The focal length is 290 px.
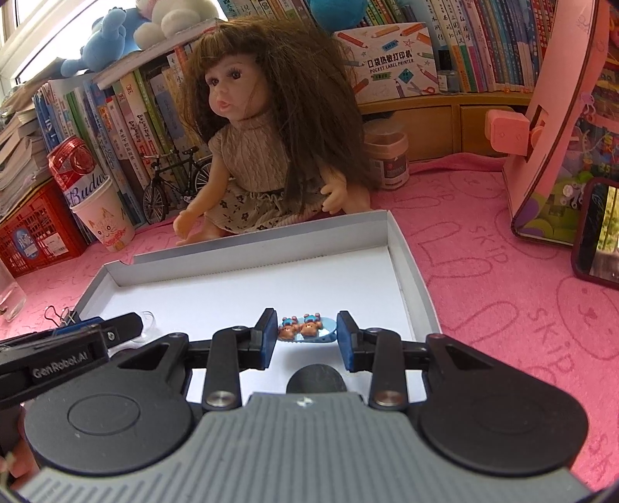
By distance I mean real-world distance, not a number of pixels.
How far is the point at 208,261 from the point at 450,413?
239mm

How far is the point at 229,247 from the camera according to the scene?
0.245 m

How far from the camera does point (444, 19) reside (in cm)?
24.6

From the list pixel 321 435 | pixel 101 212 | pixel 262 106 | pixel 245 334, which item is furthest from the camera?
pixel 101 212

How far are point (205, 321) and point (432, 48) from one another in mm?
392

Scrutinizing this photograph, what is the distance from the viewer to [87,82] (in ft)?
0.956

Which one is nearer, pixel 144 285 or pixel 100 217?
pixel 144 285

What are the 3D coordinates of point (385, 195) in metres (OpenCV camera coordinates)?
(0.088, -0.056, 0.308)

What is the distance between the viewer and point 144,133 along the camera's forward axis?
14.10 inches

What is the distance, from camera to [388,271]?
0.700 ft

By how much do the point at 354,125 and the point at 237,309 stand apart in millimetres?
193

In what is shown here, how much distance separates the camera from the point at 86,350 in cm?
10.9

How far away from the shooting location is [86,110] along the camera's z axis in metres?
0.314

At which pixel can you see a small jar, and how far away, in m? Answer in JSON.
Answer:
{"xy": [389, 158], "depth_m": 0.293}

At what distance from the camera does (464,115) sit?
302mm

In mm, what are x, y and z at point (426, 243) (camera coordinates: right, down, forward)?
(104, -3, 234)

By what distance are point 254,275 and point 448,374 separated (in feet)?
0.661

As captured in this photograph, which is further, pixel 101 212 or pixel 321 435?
pixel 101 212
